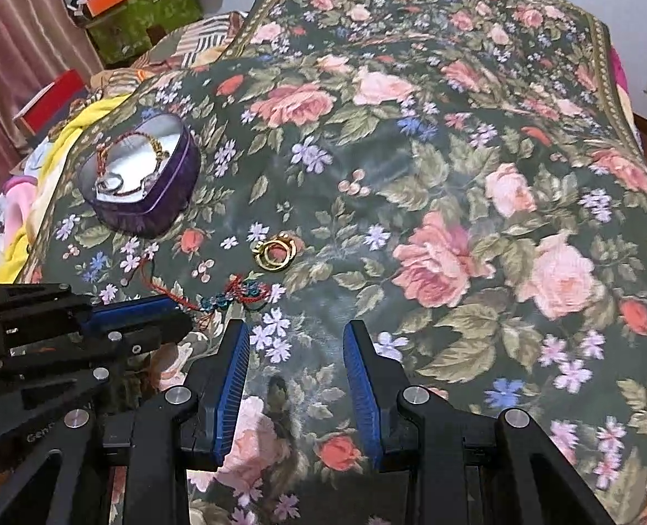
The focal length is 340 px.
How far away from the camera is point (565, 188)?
169mm

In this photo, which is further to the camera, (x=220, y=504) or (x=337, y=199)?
(x=337, y=199)

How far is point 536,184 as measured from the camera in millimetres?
180

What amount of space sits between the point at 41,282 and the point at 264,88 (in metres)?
0.239

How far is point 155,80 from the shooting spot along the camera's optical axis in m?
0.361

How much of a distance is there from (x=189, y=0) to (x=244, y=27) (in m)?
1.236

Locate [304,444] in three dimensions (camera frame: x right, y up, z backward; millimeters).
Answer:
(-7, -83, -141)

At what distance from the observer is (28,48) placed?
3.016 ft

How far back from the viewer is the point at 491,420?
0.072 metres

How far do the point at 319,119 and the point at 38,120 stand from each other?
113.7cm

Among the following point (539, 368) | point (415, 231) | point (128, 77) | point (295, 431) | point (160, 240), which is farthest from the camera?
point (128, 77)

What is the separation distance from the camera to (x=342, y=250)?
0.197m

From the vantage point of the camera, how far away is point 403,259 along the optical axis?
187 millimetres

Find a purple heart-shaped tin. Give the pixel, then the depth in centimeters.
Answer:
(170, 207), 21.3 centimeters

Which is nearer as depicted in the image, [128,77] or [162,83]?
[162,83]

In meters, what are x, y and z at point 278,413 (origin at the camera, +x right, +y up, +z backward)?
(-0.020, -0.072, -0.151)

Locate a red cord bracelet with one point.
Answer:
(224, 299)

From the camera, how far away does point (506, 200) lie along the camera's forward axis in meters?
0.178

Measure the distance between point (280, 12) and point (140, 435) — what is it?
0.616 m
